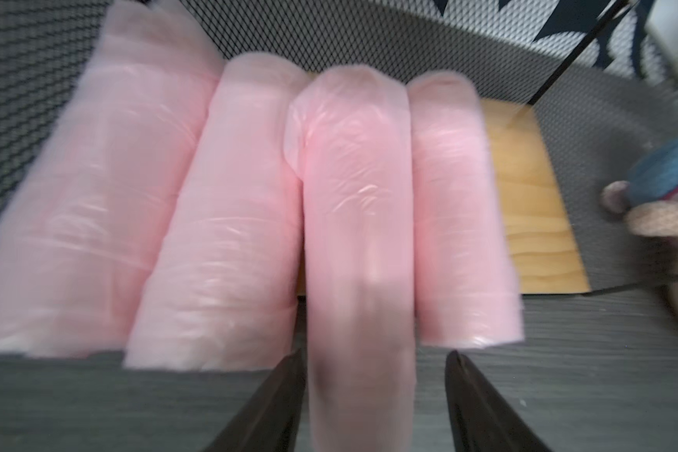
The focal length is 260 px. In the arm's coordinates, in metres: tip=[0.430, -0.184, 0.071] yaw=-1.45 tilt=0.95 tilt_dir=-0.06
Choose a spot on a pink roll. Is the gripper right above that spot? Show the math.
Pink roll: pixel (357, 241)
Spot straight below the gripper: (370, 370)
Offset right in the image ≈ -0.008 m
Offset up in the image ≈ 0.040 m
Image right, in the arm's axes = (cos(yaw), sin(yaw)) = (cos(-1.45), sin(-1.45)) = (0.121, -0.993)
Image up, in the arm's axes = (-sin(yaw), cos(yaw)) = (0.993, 0.121)
Move = offset right × image right + offset up × image up = -0.008 × (0.121, -0.993) + 0.040 × (0.993, 0.121) = (0.039, 0.013) m
New position = tip + move = (0.430, -0.184) + (0.039, 0.013) = (0.469, -0.171) m
Distance to move = √(0.039² + 0.013²) = 0.041 m
Lined up (within 0.02 m)? 0.041 ≥ 0.02, so no
